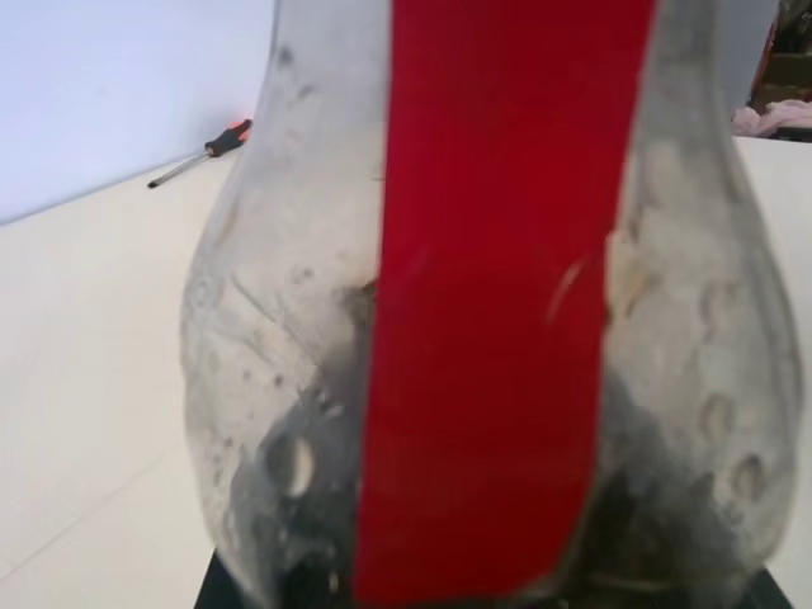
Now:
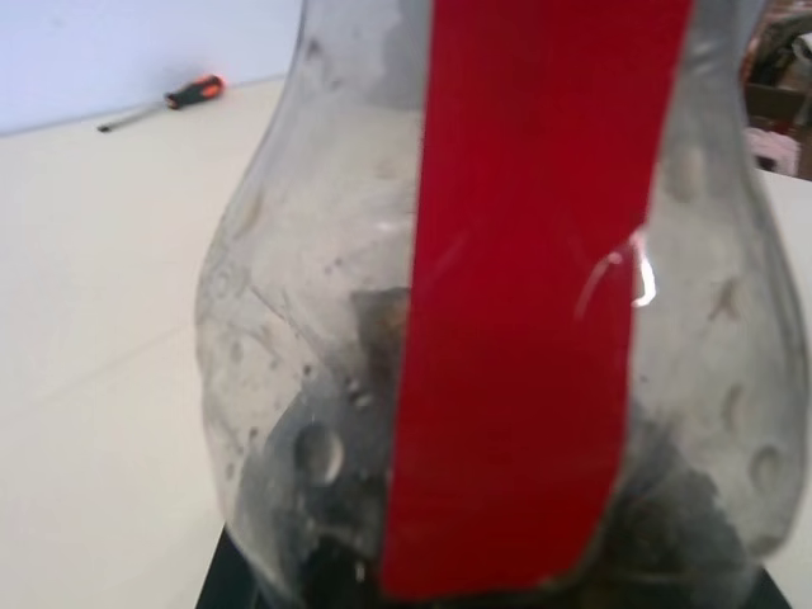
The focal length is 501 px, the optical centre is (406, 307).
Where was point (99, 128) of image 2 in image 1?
[148, 185]
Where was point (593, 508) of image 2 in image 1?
on the gripper
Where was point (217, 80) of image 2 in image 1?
[250, 123]
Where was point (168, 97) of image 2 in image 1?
[207, 145]
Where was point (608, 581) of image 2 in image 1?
on the gripper
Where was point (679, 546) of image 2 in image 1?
on the gripper
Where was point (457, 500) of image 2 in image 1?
on the gripper
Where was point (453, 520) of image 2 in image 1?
on the gripper
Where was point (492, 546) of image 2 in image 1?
on the gripper
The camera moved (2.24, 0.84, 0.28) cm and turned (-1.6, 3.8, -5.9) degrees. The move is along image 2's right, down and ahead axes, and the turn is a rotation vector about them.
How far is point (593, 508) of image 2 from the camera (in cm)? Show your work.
In image 1: it moves with the camera, so can't triangulate
Depth: about 7.8 cm
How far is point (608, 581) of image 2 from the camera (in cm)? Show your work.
In image 1: it moves with the camera, so can't triangulate
Depth: about 6.1 cm
